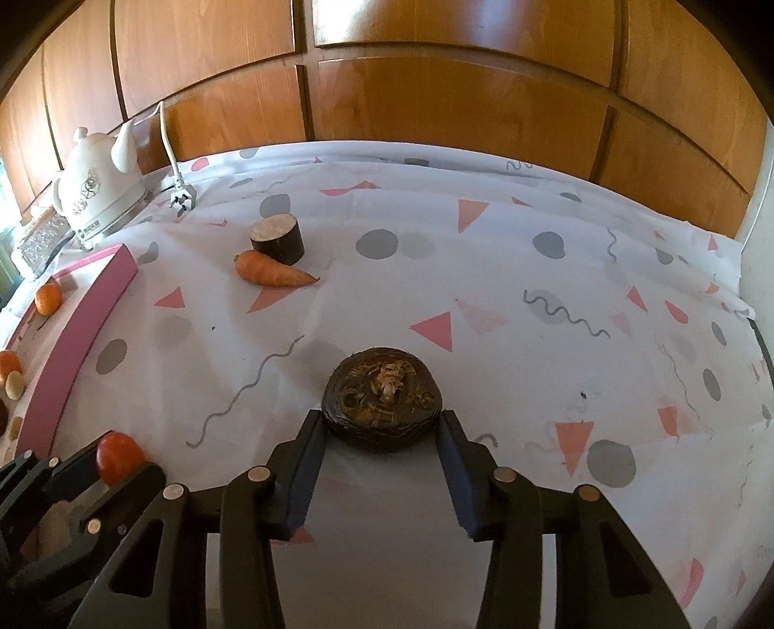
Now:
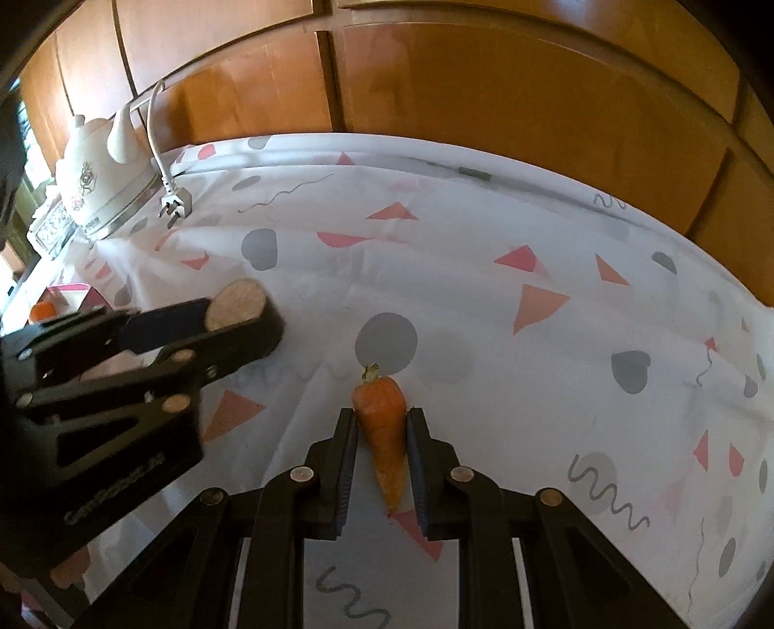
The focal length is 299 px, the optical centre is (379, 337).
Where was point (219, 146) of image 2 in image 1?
[212, 159]
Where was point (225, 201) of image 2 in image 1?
[227, 193]
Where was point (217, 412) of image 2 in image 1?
[258, 298]
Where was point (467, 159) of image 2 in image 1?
[410, 152]
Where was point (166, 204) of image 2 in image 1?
[174, 198]
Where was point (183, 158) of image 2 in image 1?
[176, 171]
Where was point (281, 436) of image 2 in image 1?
[315, 298]
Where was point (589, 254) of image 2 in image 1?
[506, 195]
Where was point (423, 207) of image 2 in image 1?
[384, 181]
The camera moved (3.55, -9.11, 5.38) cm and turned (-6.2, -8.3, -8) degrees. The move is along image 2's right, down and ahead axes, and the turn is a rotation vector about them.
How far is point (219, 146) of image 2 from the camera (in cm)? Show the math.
Same point in image 1: (212, 159)
Lens distortion: too large to triangulate
Depth by eye ≈ 26.0 cm
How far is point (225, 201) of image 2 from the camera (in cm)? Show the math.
Same point in image 1: (227, 193)
Lens distortion: too large to triangulate
Depth by eye ≈ 23.8 cm
